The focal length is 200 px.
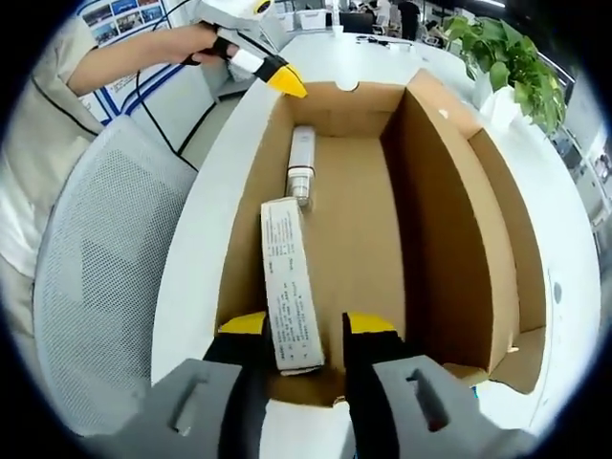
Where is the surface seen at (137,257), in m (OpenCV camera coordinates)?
(-0.221, 0.041, 0.193)

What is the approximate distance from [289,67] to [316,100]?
5.7 cm

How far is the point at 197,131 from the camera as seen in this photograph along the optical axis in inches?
67.33

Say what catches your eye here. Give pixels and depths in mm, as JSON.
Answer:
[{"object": "shoe box", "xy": [449, 239], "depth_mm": 125}, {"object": "long white carton", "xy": [290, 283], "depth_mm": 117}]

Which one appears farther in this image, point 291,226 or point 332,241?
point 332,241

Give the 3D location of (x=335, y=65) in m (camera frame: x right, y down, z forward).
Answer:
(0.086, -0.477, 0.453)

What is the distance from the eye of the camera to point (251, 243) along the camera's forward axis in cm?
13.6

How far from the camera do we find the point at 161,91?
3.524ft

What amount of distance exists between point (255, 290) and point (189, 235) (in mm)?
141

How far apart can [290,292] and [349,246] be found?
0.094 m

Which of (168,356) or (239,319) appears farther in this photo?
(168,356)

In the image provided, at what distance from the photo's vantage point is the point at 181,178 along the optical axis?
0.256m

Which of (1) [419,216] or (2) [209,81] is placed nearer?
(1) [419,216]

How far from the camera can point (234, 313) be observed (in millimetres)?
109

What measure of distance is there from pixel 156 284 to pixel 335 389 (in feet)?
0.825

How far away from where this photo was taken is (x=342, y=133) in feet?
0.840

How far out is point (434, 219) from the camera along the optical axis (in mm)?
149

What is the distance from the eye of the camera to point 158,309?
0.176 m
